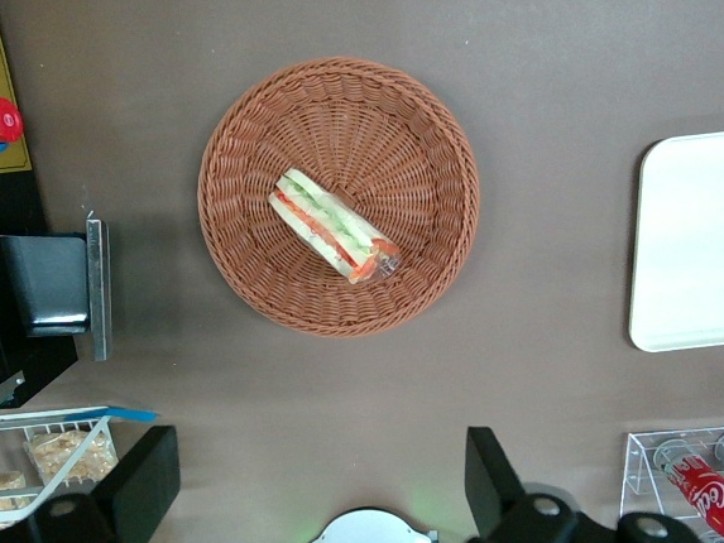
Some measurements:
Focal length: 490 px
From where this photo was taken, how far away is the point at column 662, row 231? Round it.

58 cm

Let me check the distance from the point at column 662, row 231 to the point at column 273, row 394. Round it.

52 cm

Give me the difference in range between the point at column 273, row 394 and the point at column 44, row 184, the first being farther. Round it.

9 cm

